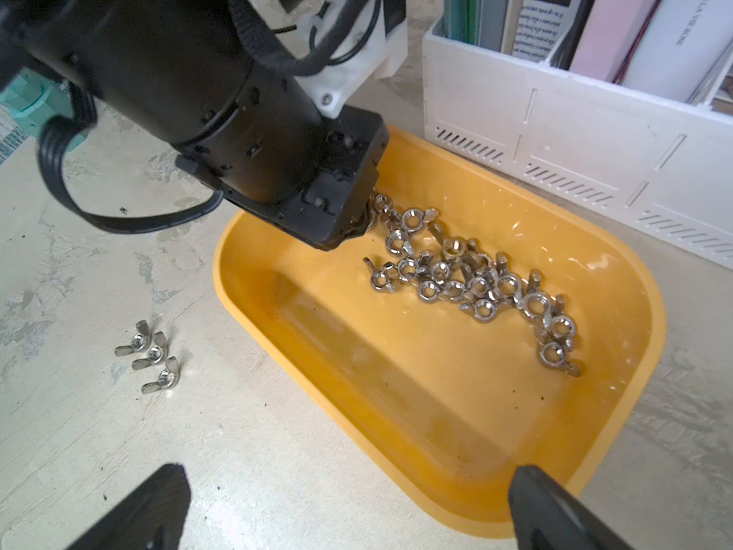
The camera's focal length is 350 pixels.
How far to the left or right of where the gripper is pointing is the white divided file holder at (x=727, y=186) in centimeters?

20.6 right

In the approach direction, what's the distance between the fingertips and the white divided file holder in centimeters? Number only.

13.1

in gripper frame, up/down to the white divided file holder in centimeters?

5.1 up

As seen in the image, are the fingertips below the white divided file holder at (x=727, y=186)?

yes

